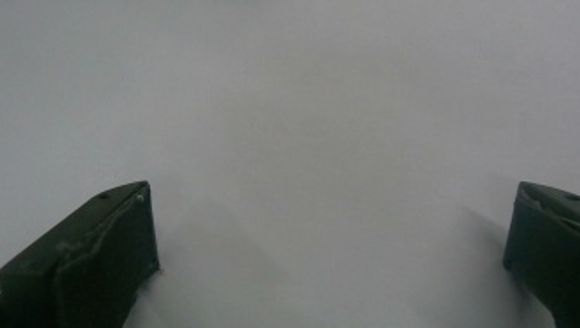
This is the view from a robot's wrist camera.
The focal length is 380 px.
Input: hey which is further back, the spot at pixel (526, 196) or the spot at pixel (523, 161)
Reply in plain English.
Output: Looks like the spot at pixel (523, 161).
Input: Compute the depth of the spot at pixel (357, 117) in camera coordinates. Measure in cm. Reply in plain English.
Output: Depth: 13.5 centimeters.
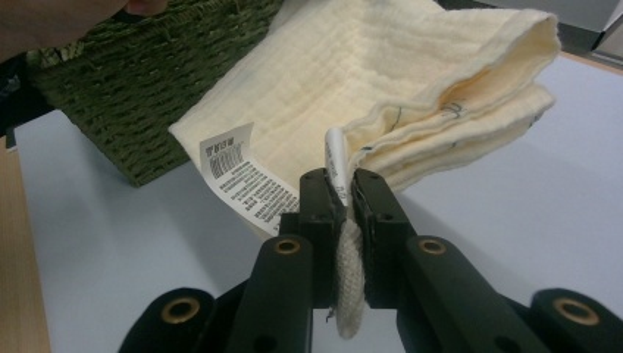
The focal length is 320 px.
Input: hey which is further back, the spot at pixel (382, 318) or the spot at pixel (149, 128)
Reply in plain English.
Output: Looks like the spot at pixel (149, 128).
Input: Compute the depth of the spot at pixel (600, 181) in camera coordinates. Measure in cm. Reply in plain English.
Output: Depth: 23.2 centimeters.
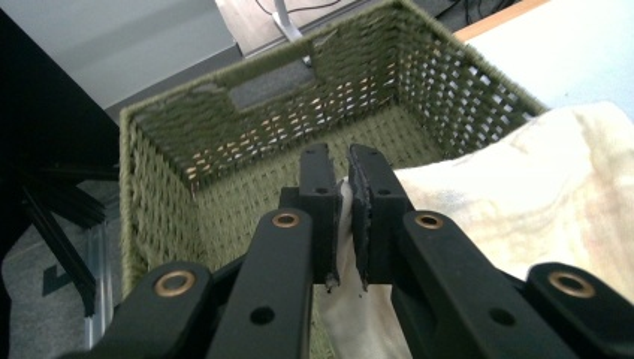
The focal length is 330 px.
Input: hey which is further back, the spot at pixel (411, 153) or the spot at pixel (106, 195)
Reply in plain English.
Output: Looks like the spot at pixel (106, 195).
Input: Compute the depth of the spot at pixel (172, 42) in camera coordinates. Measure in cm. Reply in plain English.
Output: Depth: 141.3 centimeters.
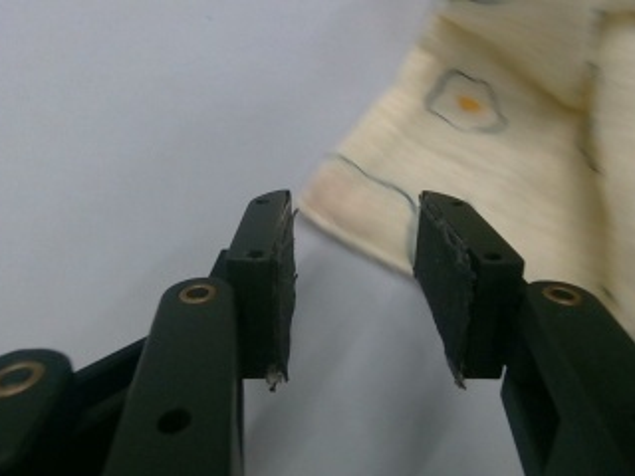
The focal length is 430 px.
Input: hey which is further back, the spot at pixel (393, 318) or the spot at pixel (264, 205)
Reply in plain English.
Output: Looks like the spot at pixel (393, 318).
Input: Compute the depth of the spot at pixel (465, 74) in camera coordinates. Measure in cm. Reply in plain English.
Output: Depth: 16.5 centimeters.
